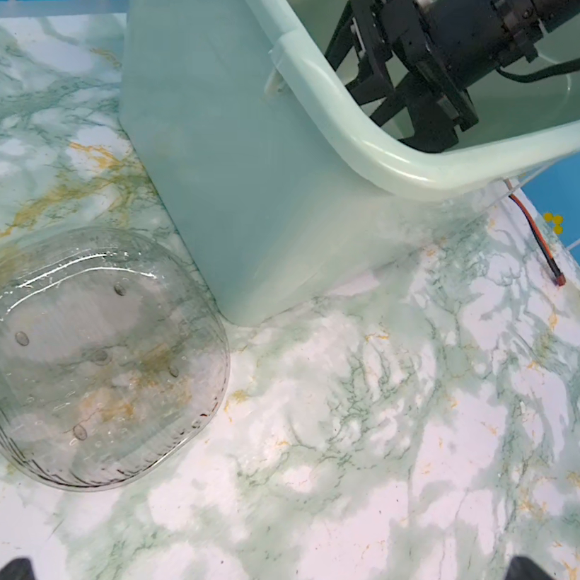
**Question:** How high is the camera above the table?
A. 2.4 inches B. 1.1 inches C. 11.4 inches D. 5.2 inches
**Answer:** C

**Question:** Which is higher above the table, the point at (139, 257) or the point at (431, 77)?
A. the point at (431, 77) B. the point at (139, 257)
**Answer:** A

